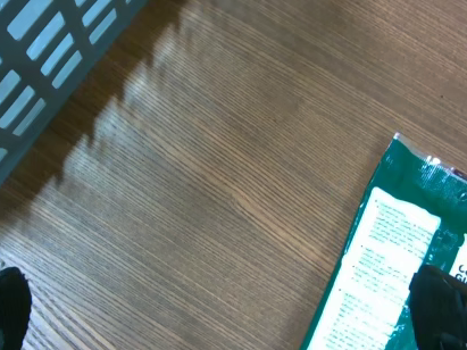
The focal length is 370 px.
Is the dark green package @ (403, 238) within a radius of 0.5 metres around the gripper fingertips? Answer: Yes.
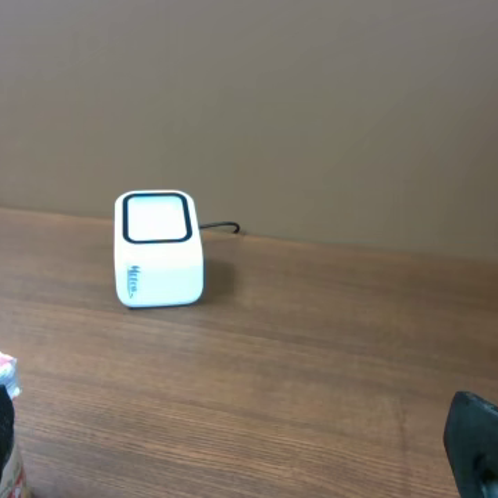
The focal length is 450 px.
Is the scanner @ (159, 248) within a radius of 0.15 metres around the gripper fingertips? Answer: No.
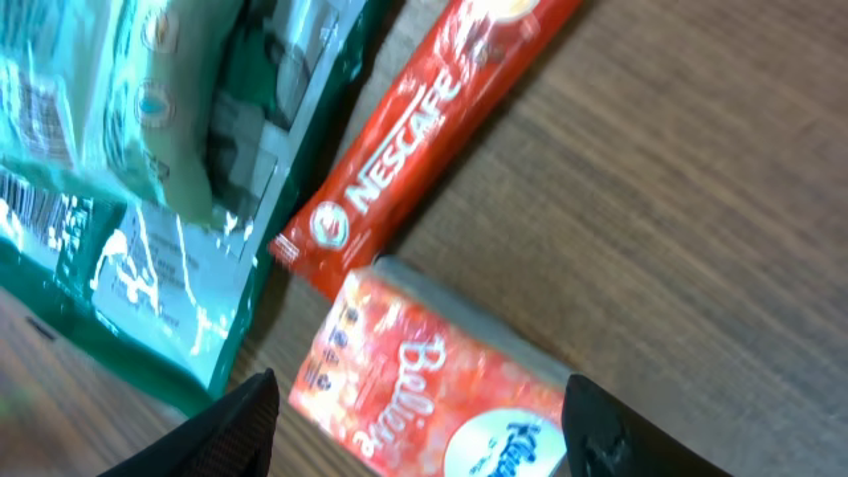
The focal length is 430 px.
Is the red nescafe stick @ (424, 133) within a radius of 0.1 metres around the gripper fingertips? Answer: Yes.
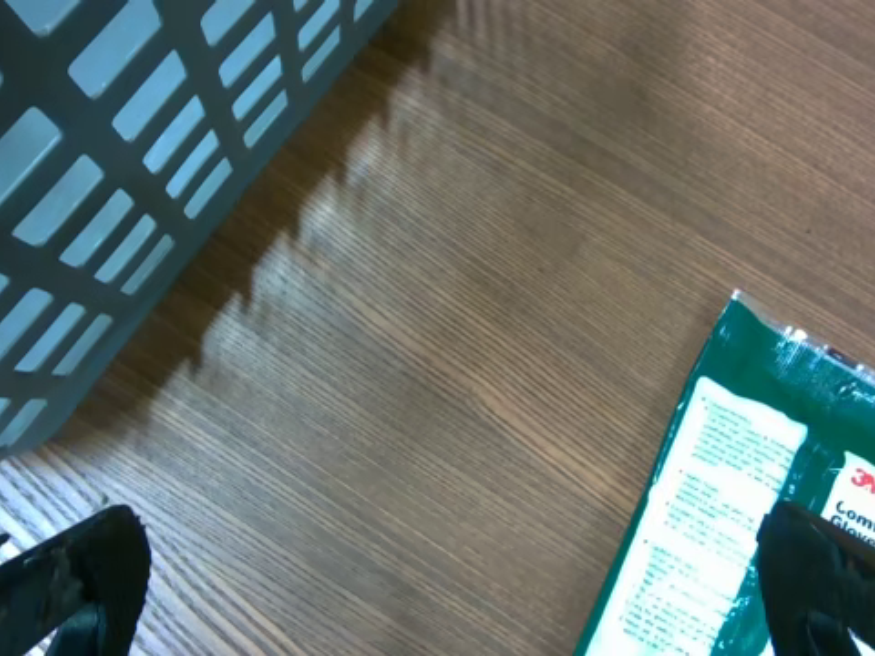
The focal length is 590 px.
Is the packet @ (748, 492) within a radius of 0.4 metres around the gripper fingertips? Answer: Yes.
